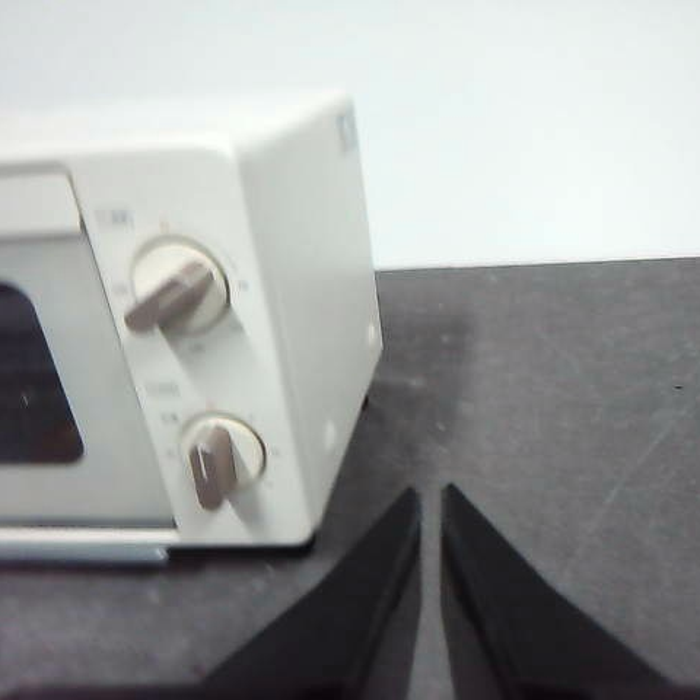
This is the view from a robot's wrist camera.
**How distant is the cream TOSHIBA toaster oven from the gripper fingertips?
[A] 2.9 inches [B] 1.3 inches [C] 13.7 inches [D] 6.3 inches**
[D] 6.3 inches

